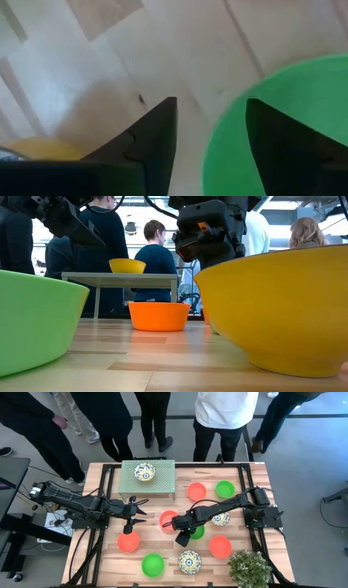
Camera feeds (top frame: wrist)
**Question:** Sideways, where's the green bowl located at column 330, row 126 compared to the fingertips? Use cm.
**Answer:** 6.1 cm to the right

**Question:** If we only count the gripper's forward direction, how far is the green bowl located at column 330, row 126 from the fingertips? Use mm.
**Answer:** around 17 mm

